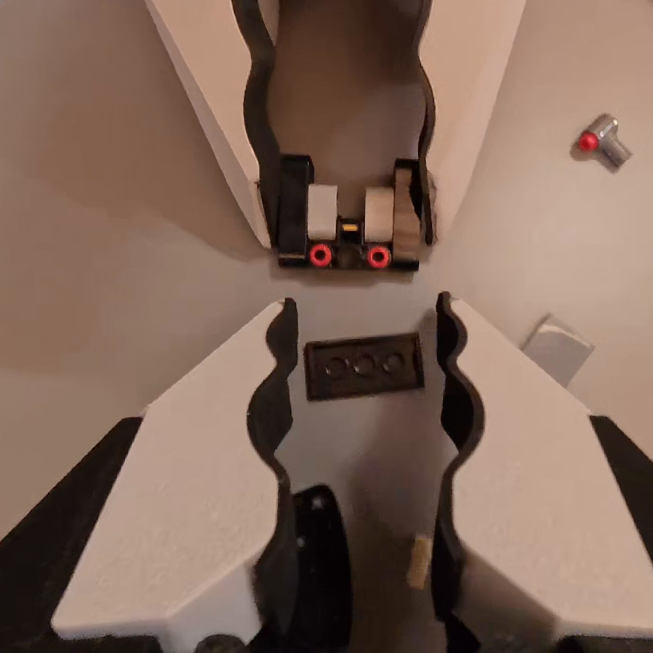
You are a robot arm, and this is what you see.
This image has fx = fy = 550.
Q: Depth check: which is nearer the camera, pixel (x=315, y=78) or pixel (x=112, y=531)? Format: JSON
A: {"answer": "pixel (x=112, y=531)"}
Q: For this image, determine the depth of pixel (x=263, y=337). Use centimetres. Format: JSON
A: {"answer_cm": 11.4}
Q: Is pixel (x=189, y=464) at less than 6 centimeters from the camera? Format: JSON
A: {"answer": false}
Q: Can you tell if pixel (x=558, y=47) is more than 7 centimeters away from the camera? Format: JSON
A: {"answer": true}
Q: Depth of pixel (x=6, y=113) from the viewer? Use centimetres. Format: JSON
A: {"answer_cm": 18.1}
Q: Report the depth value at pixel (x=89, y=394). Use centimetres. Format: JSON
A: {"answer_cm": 15.8}
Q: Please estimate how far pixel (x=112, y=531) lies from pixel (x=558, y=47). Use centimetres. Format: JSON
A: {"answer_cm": 18.4}
